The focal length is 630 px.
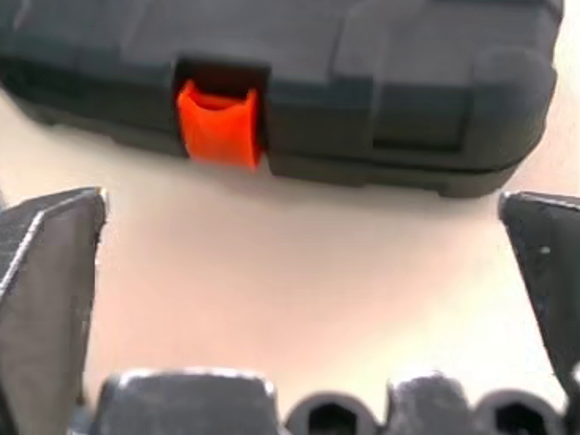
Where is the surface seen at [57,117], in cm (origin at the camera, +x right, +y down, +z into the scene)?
(-10.1, -4.3, 26.8)

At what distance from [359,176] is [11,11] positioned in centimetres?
15.4

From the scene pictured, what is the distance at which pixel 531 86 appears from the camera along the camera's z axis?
0.689ft

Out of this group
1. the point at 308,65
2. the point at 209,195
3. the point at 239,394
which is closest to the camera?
the point at 239,394

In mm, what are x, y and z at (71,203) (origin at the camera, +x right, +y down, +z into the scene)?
(-31, -2, 88)

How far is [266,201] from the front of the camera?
25.5 cm

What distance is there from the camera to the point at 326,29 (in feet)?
0.73

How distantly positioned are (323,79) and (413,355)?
10.1cm

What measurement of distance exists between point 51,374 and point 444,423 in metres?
0.05

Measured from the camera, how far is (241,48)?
22.1 cm

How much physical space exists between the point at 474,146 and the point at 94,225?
0.15 meters

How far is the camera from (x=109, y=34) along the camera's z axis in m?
0.23

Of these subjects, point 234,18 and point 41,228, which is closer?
point 41,228

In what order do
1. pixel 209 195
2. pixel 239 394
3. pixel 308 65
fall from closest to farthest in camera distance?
pixel 239 394, pixel 308 65, pixel 209 195

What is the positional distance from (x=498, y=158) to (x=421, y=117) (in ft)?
0.11

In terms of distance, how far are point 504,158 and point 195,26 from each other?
0.397 feet

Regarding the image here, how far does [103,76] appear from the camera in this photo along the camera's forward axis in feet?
0.76

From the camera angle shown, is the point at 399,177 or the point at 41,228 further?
the point at 399,177

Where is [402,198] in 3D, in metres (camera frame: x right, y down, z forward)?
(0.045, -0.008, 0.252)

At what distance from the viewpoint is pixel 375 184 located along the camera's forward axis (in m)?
0.25

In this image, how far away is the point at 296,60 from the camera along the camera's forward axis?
0.22m

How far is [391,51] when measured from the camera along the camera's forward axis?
8.56 inches
